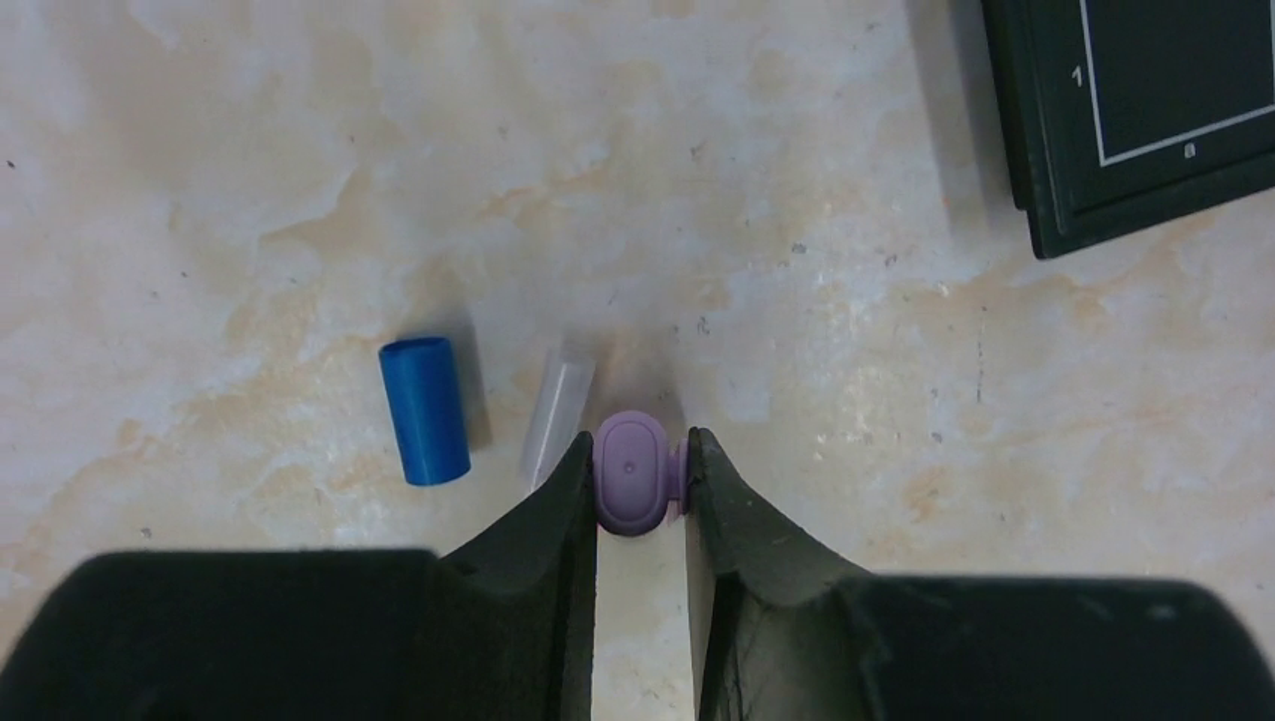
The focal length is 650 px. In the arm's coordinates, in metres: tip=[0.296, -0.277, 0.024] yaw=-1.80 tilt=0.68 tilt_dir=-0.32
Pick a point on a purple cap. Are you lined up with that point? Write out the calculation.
Purple cap: pixel (629, 478)
Going straight down, the gripper lands at: (648, 444)
Offset right in the image ≈ -0.006 m
Offset up in the image ≈ 0.004 m
Image right, in the arm's axes = (cos(yaw), sin(yaw)) = (cos(-1.80), sin(-1.80)) = (-0.227, -0.974)
Image up, in the arm's axes = (-sin(yaw), cos(yaw)) = (0.974, -0.227)
Move = offset right × image right + offset up × image up = -0.006 × (-0.227, -0.974) + 0.004 × (0.974, -0.227) = (0.005, 0.005) m
Goal = tip + move = (0.296, -0.277) + (0.005, 0.005) = (0.301, -0.272) m
Distance to move = √(0.005² + 0.005²) = 0.007 m
Lined up (within 0.02 m)? 0.007 < 0.02, so yes
